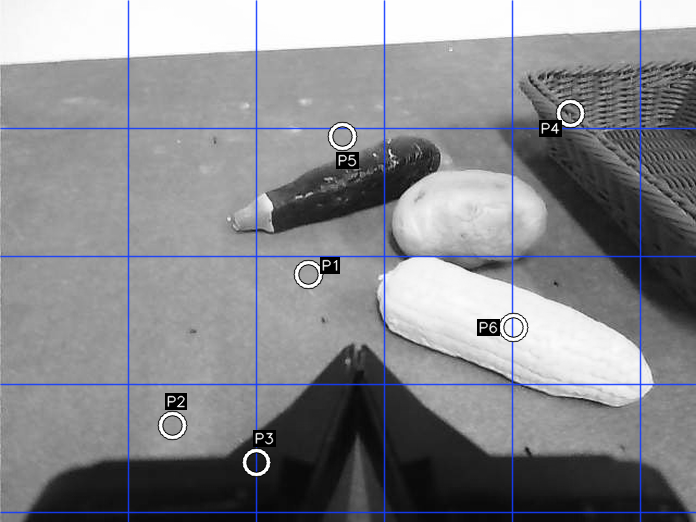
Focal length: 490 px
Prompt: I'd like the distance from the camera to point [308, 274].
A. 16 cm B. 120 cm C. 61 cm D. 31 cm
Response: D. 31 cm

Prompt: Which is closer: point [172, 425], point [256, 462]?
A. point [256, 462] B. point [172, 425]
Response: A. point [256, 462]

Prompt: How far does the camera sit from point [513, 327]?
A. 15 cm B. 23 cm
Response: B. 23 cm

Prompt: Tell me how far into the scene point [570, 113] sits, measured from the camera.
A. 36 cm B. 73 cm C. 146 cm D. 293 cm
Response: A. 36 cm

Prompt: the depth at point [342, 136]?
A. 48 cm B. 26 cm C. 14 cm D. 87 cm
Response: A. 48 cm

